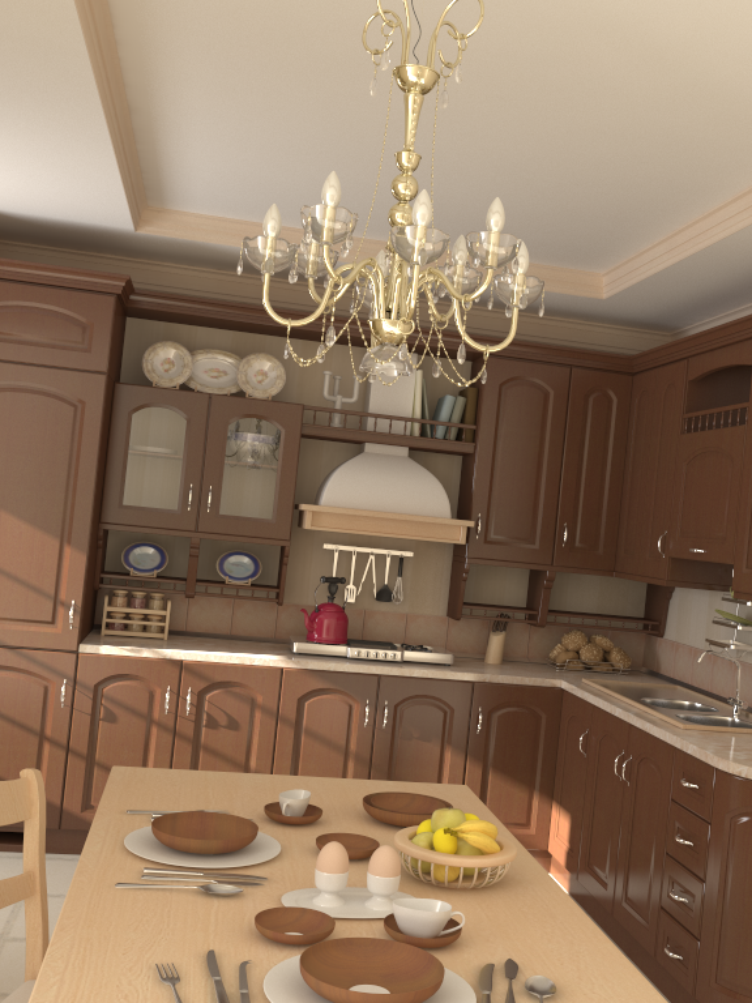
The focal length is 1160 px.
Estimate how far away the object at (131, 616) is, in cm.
504.8
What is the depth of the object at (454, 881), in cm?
220.4
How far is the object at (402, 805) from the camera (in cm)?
258.8
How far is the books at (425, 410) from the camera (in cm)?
536.5
